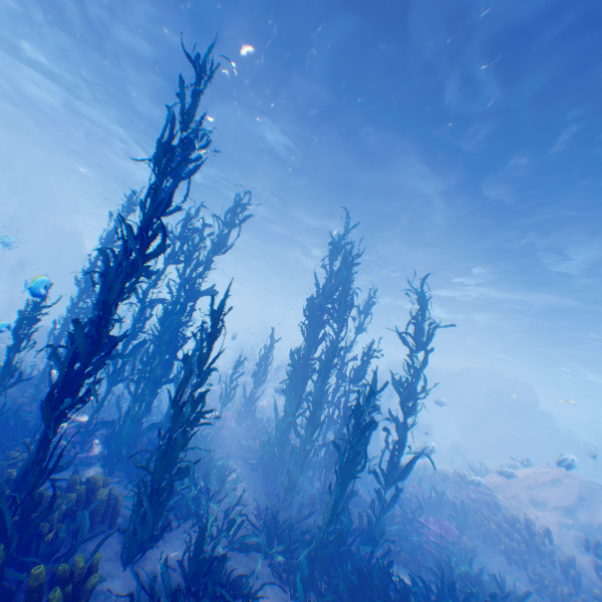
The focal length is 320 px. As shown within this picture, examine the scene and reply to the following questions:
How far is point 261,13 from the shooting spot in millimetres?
8776

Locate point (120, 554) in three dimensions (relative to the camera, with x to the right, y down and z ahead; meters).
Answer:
(-2.99, 4.20, 5.21)

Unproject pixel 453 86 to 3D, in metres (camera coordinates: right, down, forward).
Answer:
(4.26, -5.98, 8.99)

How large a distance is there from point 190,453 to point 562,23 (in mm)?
13353

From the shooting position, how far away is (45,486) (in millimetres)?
6410

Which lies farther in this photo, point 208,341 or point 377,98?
point 377,98

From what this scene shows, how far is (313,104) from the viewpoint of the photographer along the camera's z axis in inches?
439

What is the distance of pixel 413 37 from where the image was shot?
8.14 m

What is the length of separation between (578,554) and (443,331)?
27.9m

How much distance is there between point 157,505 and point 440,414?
42409 mm

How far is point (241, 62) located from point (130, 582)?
13.3 meters

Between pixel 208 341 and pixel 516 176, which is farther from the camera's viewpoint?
pixel 516 176

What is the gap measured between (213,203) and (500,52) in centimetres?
1794

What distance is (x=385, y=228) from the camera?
701 inches

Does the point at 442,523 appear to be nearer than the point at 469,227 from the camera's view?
Yes

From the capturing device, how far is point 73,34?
11620 mm

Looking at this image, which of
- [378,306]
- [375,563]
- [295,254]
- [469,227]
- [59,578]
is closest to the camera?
[59,578]

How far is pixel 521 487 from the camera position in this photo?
38.4ft

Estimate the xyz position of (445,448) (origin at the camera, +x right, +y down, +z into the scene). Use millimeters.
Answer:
(12034, 12280, 26487)

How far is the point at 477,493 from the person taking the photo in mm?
11621

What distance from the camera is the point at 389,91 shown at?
976cm

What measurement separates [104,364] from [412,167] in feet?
40.5

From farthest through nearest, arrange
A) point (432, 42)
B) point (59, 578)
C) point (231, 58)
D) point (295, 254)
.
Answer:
point (295, 254) > point (231, 58) > point (432, 42) > point (59, 578)
